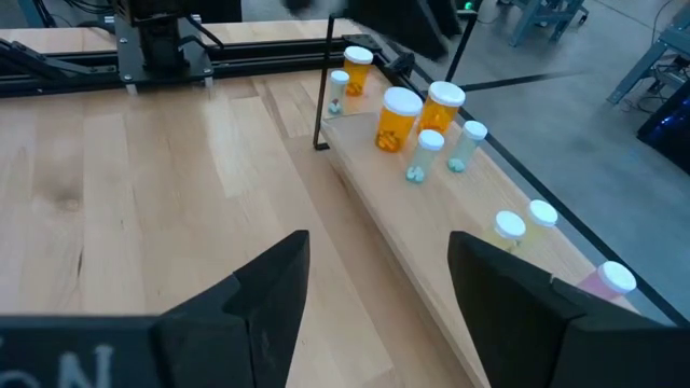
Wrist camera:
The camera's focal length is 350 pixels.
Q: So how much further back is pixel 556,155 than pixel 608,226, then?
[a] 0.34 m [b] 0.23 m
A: a
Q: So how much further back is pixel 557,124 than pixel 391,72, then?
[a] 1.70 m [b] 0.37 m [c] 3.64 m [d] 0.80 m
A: a
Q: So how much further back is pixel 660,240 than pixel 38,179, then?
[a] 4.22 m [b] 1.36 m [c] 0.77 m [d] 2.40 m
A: b
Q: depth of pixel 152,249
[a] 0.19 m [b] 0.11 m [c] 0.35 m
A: c
